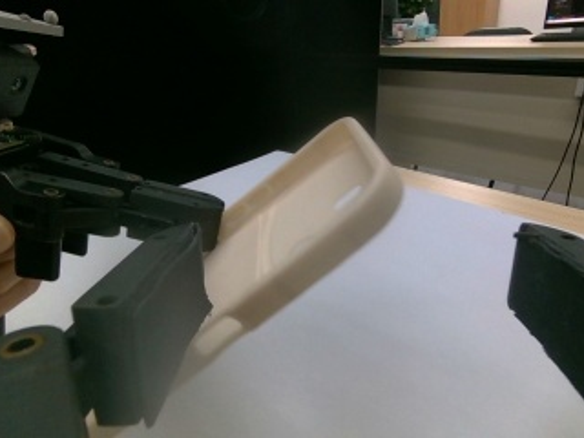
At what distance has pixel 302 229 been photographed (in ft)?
0.479

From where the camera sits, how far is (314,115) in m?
1.589

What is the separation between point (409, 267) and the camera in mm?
353

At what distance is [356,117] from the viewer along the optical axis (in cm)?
144.0

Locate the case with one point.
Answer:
(300, 227)

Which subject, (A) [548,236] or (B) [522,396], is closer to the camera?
(A) [548,236]

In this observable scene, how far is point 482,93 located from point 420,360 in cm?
141.1

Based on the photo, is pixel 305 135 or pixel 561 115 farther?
pixel 305 135

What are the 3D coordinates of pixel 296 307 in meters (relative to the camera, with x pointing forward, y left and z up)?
(0.324, -0.004, -0.072)

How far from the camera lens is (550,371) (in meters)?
0.237

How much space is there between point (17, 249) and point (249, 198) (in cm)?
9.8

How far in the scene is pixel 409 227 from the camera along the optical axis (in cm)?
41.6

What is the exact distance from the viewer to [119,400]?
0.067m

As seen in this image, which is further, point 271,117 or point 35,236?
point 271,117

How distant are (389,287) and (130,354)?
0.290 m

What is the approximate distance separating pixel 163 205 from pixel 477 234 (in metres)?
0.320

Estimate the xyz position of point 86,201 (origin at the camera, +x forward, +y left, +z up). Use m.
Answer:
(0.168, 0.084, 0.007)

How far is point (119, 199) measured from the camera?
17.3cm
